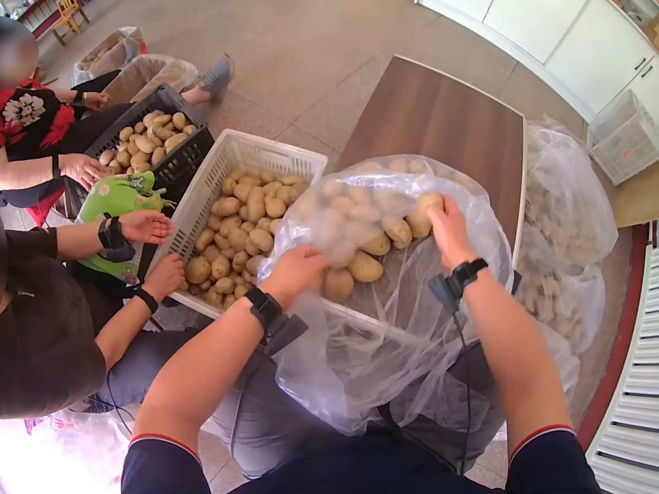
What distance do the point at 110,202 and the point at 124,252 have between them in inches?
5.32

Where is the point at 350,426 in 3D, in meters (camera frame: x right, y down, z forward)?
(0.035, 0.296, 0.416)

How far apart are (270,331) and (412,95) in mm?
815

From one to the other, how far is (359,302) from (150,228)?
50.9 centimetres

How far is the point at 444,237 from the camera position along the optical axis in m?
0.460

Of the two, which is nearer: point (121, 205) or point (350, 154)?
point (121, 205)

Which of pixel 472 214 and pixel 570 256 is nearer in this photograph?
pixel 472 214

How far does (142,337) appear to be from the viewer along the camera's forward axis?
47.9 cm

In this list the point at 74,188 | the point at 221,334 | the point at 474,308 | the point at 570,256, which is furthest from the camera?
the point at 570,256

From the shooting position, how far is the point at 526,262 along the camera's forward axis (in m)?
0.870

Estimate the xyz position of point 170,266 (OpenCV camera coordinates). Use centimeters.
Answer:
(-36.3, 3.9, 59.9)

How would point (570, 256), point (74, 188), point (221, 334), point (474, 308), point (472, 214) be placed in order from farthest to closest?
1. point (570, 256)
2. point (74, 188)
3. point (472, 214)
4. point (474, 308)
5. point (221, 334)

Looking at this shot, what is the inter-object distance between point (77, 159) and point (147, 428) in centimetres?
78.5

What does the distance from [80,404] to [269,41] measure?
1799 millimetres

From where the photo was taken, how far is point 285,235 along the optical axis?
56.7 cm

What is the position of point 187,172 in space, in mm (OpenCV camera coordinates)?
(-447, -243, 830)

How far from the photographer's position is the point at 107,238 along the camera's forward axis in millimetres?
500

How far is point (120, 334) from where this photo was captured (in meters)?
0.424

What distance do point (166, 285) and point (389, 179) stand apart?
1.781 feet

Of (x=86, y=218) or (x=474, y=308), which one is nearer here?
(x=474, y=308)

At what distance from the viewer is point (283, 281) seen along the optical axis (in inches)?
16.00

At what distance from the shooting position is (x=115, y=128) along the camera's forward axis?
74.0 cm

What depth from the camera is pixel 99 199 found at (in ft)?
1.707
